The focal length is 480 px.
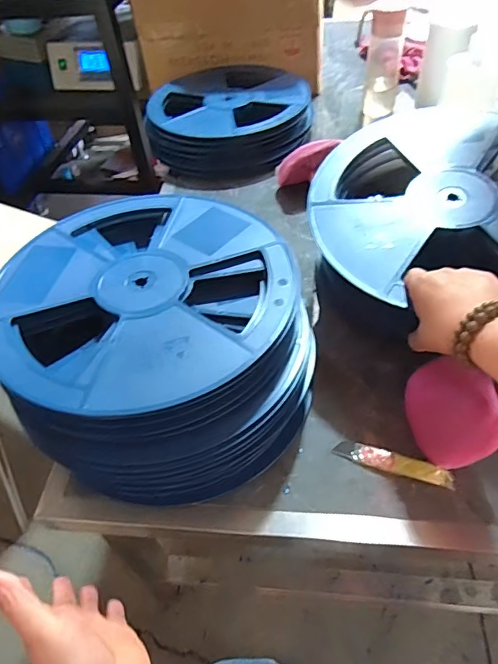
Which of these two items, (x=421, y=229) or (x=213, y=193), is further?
(x=213, y=193)

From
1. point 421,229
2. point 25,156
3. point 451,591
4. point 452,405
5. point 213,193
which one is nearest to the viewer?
point 452,405

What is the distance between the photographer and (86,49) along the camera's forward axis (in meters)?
1.422

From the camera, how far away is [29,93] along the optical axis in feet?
5.061

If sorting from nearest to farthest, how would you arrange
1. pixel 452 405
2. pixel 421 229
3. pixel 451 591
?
pixel 452 405, pixel 421 229, pixel 451 591

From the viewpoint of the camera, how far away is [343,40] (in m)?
1.304

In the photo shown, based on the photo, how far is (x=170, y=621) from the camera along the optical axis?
0.815 meters

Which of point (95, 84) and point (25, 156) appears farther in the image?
point (25, 156)

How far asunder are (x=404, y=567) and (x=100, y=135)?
1947 mm

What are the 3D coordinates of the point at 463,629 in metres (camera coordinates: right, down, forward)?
(0.354, 0.491, 0.786)

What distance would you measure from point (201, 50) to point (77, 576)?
3.680 ft

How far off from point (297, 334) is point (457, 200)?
245 millimetres

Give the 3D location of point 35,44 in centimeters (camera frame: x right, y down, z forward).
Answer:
(-64.2, -86.4, 143.6)

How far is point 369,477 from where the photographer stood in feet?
1.640

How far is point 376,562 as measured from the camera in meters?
0.853

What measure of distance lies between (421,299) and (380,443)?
0.542ft

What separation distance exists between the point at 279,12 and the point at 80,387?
0.944m

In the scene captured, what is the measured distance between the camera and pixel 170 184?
2.979 feet

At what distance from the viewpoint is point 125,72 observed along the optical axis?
1.141 meters

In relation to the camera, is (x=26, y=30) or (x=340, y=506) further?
(x=26, y=30)

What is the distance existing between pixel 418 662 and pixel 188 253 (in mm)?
739

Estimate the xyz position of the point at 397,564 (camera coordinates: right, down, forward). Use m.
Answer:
(0.264, 0.414, 0.851)

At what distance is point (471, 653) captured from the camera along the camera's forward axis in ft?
2.514
